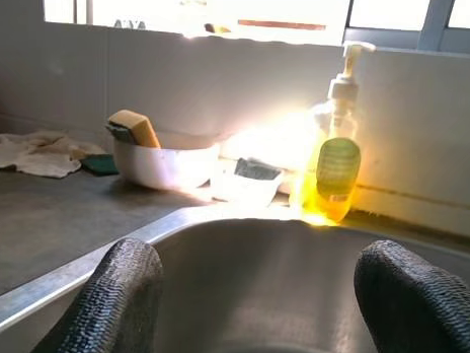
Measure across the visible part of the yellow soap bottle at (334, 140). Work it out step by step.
True size: about 18.7 cm
Endpoints: (316, 220), (356, 43)
Size in the image = sqrt((356 - 316)^2 + (220 - 43)^2) = 181 px
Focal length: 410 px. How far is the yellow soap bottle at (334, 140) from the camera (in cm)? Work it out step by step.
Distance = focal length * true size / size in the image = 410 * 18.7 / 181 = 42.4 cm
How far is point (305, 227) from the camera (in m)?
0.462
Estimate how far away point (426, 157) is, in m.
0.463
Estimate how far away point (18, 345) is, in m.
0.236
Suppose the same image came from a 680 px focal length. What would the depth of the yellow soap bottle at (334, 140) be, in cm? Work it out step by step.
Distance = focal length * true size / size in the image = 680 * 18.7 / 181 = 70.3 cm
